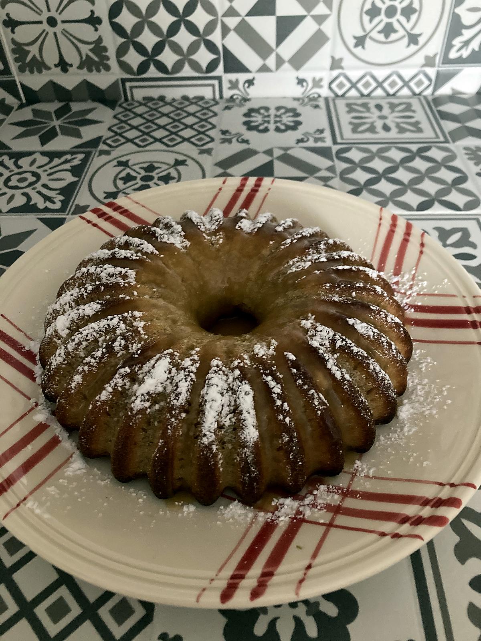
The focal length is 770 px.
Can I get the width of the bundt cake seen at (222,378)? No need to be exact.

22 cm

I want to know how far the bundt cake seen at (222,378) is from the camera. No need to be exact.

45 cm

